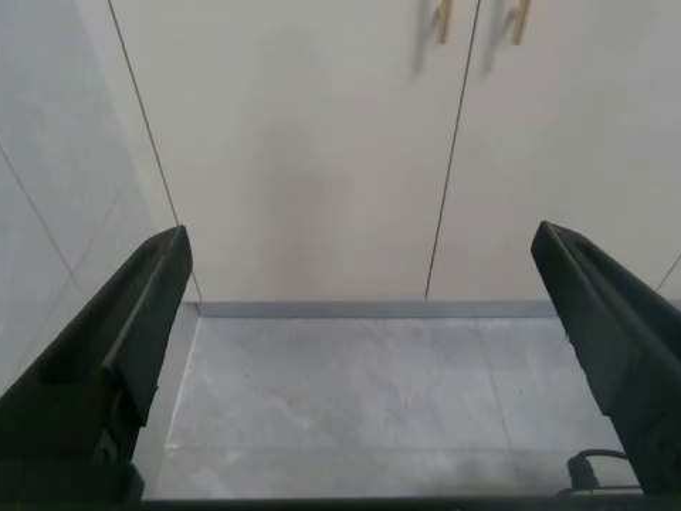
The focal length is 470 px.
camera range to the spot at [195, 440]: 768 mm
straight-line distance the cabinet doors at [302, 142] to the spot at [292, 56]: 113 mm
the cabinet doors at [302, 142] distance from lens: 625 mm
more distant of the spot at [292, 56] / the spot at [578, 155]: the spot at [578, 155]
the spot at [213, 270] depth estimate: 783 mm
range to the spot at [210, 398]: 823 mm
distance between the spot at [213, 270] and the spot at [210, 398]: 236 mm
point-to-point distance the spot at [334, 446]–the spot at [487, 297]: 373 mm
